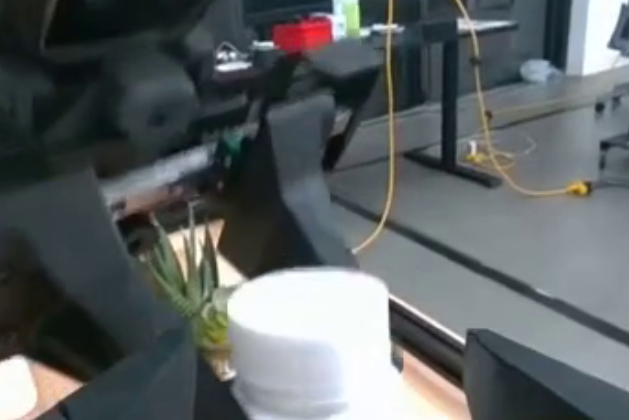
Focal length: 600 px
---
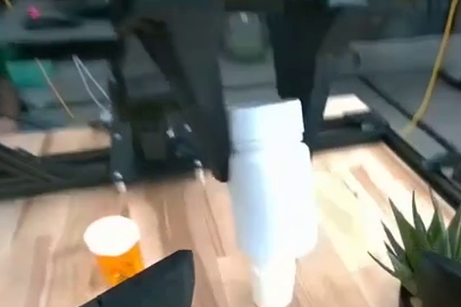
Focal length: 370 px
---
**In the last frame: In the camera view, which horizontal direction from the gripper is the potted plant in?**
right

